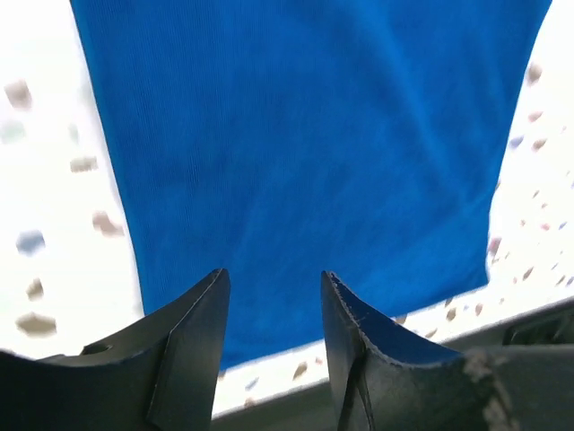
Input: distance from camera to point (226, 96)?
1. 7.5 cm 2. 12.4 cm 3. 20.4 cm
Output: 3. 20.4 cm
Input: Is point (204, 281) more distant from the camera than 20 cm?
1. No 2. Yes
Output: 1. No
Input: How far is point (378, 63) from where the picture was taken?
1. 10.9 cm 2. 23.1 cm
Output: 2. 23.1 cm
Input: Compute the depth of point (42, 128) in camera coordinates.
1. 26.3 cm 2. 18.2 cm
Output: 2. 18.2 cm
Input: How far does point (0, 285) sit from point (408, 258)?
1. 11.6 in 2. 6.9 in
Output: 1. 11.6 in
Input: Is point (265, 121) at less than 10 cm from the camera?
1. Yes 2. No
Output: 2. No
